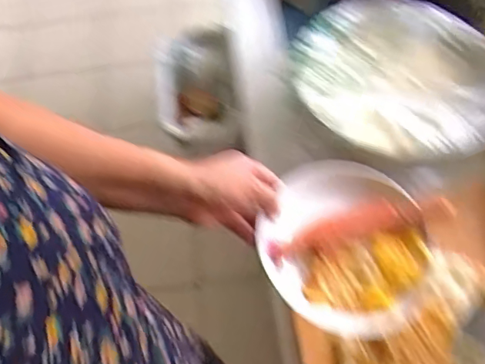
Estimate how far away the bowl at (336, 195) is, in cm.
52.2
